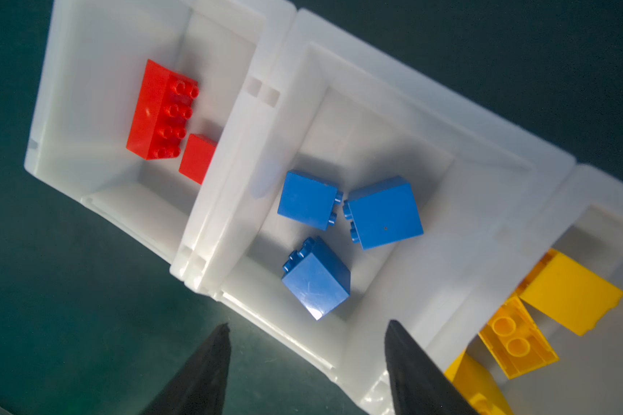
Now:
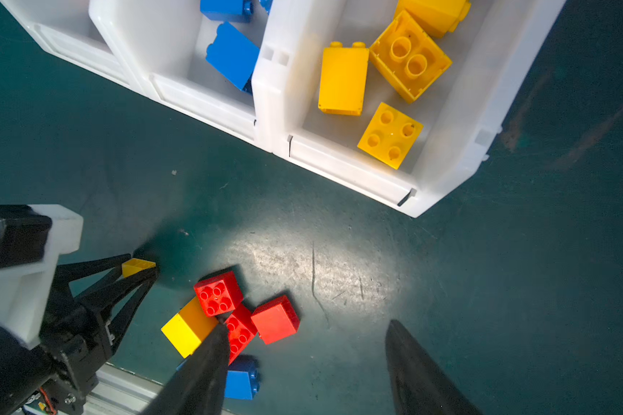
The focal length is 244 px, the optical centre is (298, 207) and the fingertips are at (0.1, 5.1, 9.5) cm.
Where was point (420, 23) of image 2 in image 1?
[531, 313]
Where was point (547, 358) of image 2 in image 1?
out of view
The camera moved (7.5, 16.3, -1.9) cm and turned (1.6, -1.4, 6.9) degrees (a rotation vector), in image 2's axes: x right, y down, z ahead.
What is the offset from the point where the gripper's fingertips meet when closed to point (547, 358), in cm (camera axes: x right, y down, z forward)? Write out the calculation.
Same point in image 1: out of view, so can't triangulate
Estimated depth: about 20.7 cm
Right of the camera: about 21.1 cm
Down from the camera: about 12.1 cm
Offset = (right, down, depth) - fingertips = (21.1, 12.1, 20.7) - (0.1, 5.1, 9.5) = (21.0, 7.0, 11.2) cm
Between the fingers? no
